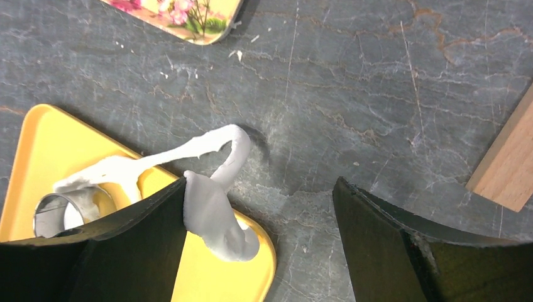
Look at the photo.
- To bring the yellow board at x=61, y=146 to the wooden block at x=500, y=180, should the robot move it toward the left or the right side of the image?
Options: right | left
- right
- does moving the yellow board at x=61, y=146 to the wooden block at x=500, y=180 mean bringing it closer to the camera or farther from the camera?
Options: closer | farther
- closer
